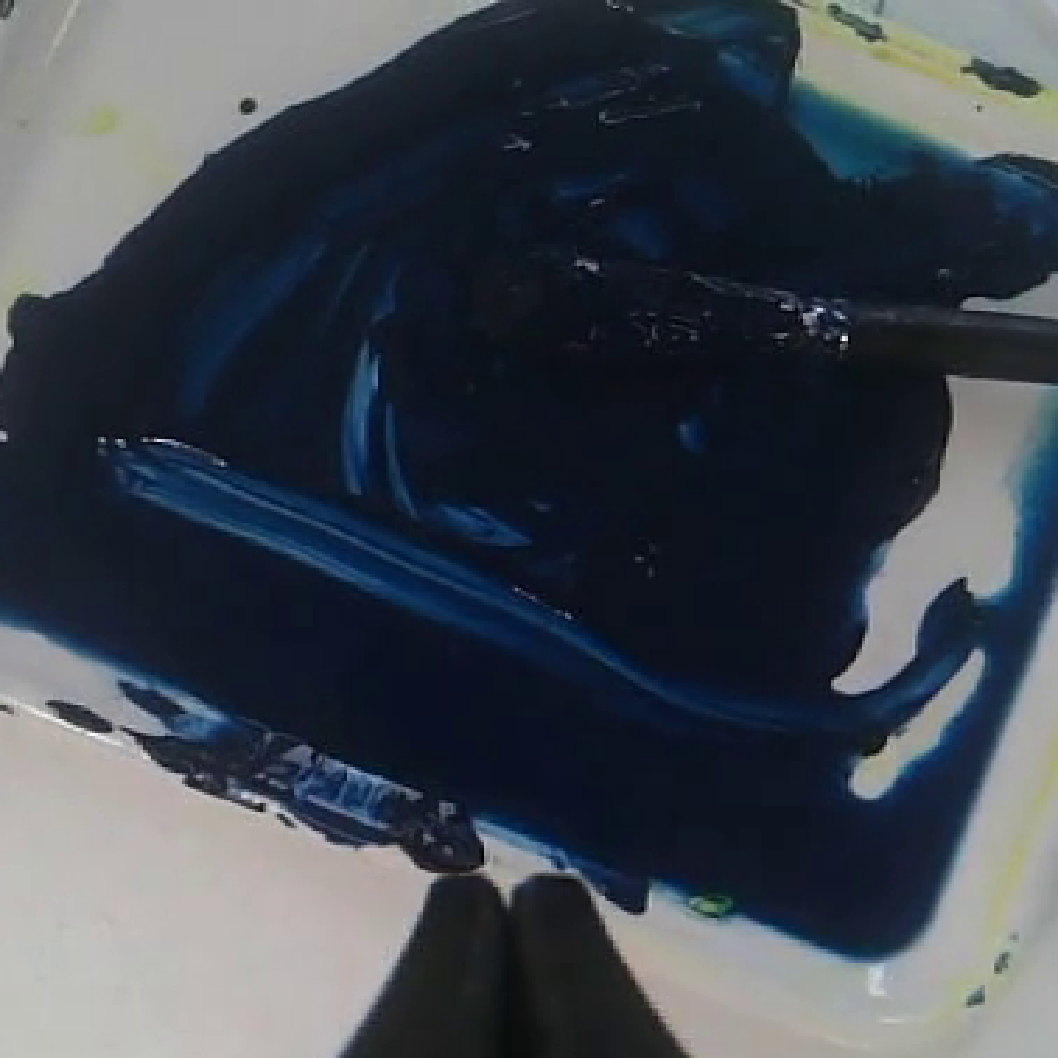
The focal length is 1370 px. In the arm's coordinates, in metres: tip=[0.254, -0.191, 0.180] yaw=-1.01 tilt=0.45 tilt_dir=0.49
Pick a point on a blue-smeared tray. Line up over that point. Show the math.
Blue-smeared tray: pixel (757, 650)
Where the gripper would land: (467, 840)
Gap right in the image ≈ 0.060 m
Gap up in the image ≈ 0.039 m
Image right, in the arm's axes = (cos(yaw), sin(yaw)) = (cos(-1.01), sin(-1.01)) = (0.532, -0.847)
Image up, in the arm's axes = (-sin(yaw), cos(yaw)) = (0.847, 0.532)
Move = gap right · image right + gap up · image up = 0.060 · (0.532, -0.847) + 0.039 · (0.847, 0.532) = (0.065, -0.030) m
Goal = tip + move = (0.254, -0.191) + (0.065, -0.030) = (0.319, -0.221) m
Distance to move = √(0.065² + (-0.030)²) = 0.072 m
Lined up already (within 0.02 m)? 0.072 ≥ 0.02, so no
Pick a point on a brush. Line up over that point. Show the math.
Brush: pixel (563, 306)
Where the gripper would land: (467, 840)
Gap right in the image ≈ 0.020 m
Gap up in the image ≈ 0.110 m
Image right, in the arm's axes = (cos(yaw), sin(yaw)) = (cos(-1.01), sin(-1.01)) = (0.532, -0.847)
Image up, in the arm's axes = (-sin(yaw), cos(yaw)) = (0.847, 0.532)
Move = gap right · image right + gap up · image up = 0.020 · (0.532, -0.847) + 0.110 · (0.847, 0.532) = (0.104, 0.042) m
Goal = tip + move = (0.254, -0.191) + (0.104, 0.042) = (0.358, -0.149) m
Distance to move = √(0.104² + 0.042²) = 0.112 m
Lined up already (within 0.02 m)? 0.112 ≥ 0.02, so no
